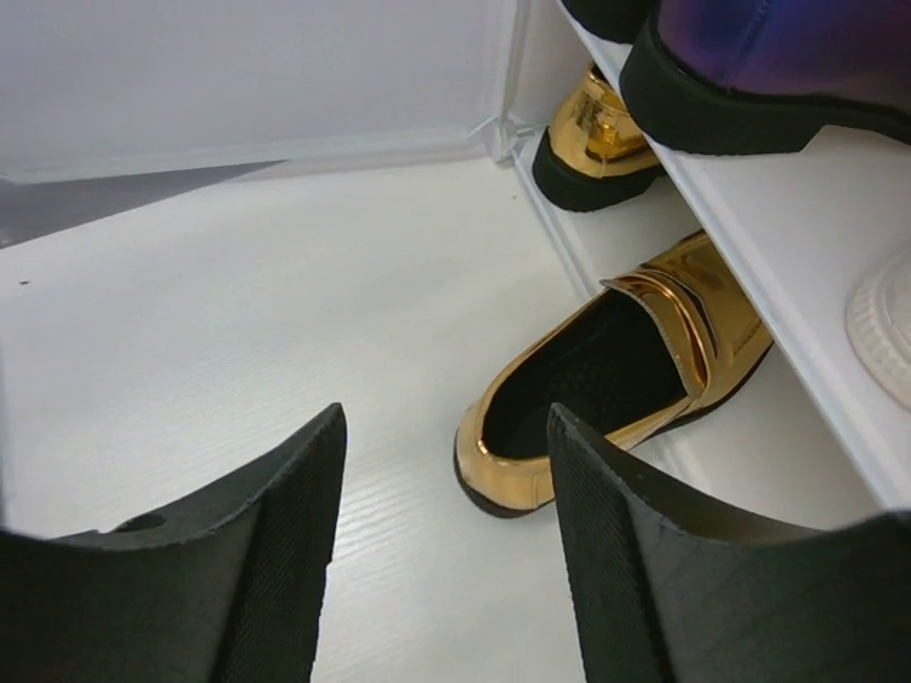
A laser rangefinder at the camera fires one pulse that strikes both the gold shoe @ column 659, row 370 and the white sneaker. Does the reflection off the gold shoe come back later?
a: yes
b: no
a
If the photo is flipped horizontally, on which side of the gold shoe would the white sneaker appear: left or right?
a: left
b: right
a
If the robot grabbed at the view's centre and missed the gold shoe, on which side of the gold shoe did that attempt land, left or right?
a: left
b: right
a
With pixel x increasing to the right, is the white sneaker's x-coordinate minus the image centre's x positive or negative?
a: negative
b: positive
b
If the camera's view of one object were obstructed by the other after lining them up, which would be getting obstructed, the white sneaker or the gold shoe?
a: the gold shoe
b: the white sneaker
a
